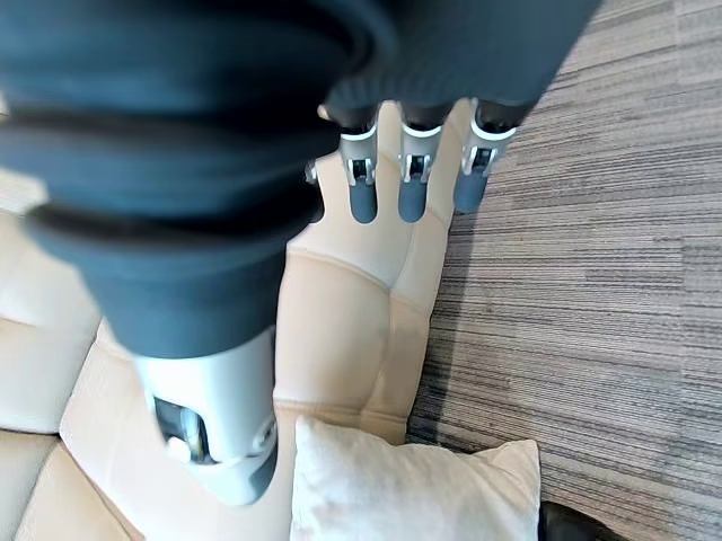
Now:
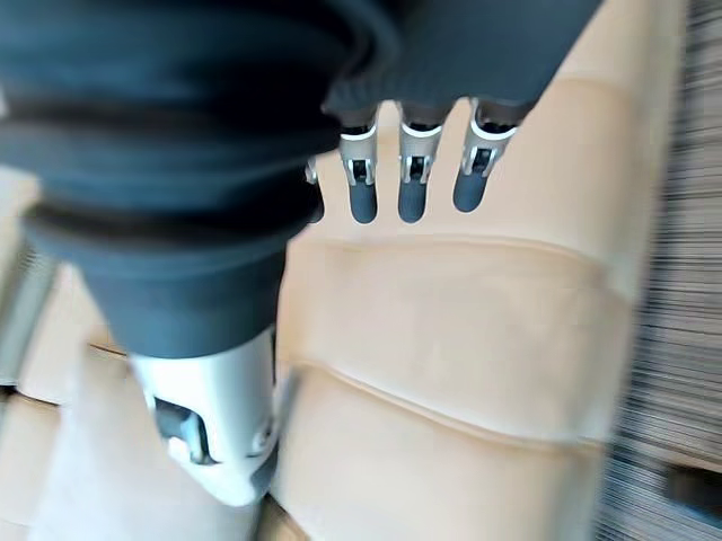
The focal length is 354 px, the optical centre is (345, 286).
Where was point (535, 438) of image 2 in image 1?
[302, 395]
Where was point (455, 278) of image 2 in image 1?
hidden
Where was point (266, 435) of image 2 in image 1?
on the gripper
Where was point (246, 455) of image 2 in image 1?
on the gripper
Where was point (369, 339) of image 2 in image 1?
hidden
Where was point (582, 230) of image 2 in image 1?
[353, 241]
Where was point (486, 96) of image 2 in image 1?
on the gripper
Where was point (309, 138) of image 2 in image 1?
on the gripper
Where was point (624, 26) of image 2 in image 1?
hidden
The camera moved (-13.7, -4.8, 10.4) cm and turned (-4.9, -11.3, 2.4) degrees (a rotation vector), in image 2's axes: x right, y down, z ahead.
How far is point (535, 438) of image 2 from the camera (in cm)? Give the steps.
In image 1: (302, 395)
Lens distortion: small
With the camera's turn undone = (302, 395) rotated by (4.9, 11.3, -2.4) degrees = (376, 362)
Parallax in x = 376 - 535 = -159 px
Pixels from centre = 376 - 345 = 31 px
Depth = (focal length * move right - pixels from centre * move ahead) / parallax = (354 * (-13.7) - 31 * 10.4) / (-159) = (-4849.8 - 322.4) / (-159) = -5172.2 / (-159) = 32.5 cm
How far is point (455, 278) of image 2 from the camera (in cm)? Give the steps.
In image 1: hidden, so can't triangulate
Depth ~ 39.2 cm
